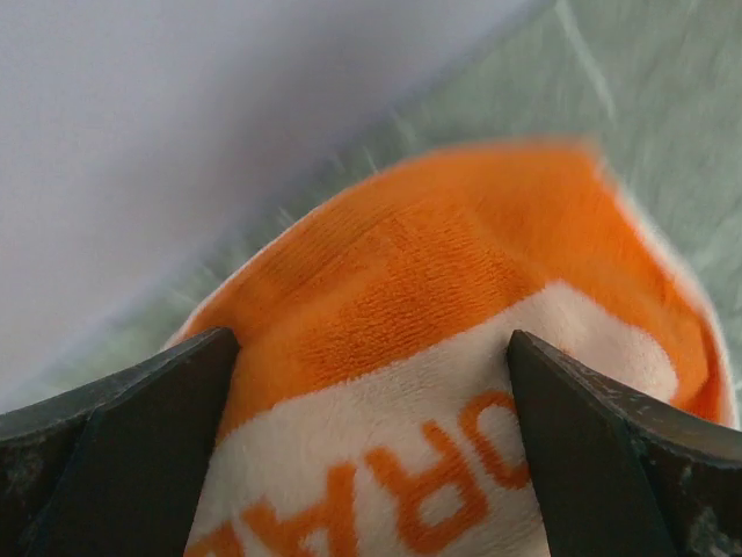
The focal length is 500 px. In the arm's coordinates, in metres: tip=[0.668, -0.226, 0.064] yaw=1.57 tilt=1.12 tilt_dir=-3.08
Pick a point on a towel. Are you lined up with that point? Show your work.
Towel: pixel (492, 240)
Going straight down, the gripper lands at: (370, 340)
Gap right in the image ≈ 0.036 m
Gap up in the image ≈ 0.028 m
Image right, in the arm's axes = (cos(yaw), sin(yaw)) = (cos(1.57), sin(1.57)) = (0.001, 1.000)
Image up, in the arm's axes = (-sin(yaw), cos(yaw)) = (-1.000, 0.001)
Move = gap right · image right + gap up · image up = 0.036 · (0.001, 1.000) + 0.028 · (-1.000, 0.001) = (-0.028, 0.036) m
Target = tip + move = (0.668, -0.226) + (-0.028, 0.036) = (0.640, -0.190) m
Distance to move = √((-0.028)² + 0.036²) = 0.046 m
Lined up (within 0.02 m)? 0.046 ≥ 0.02, so no
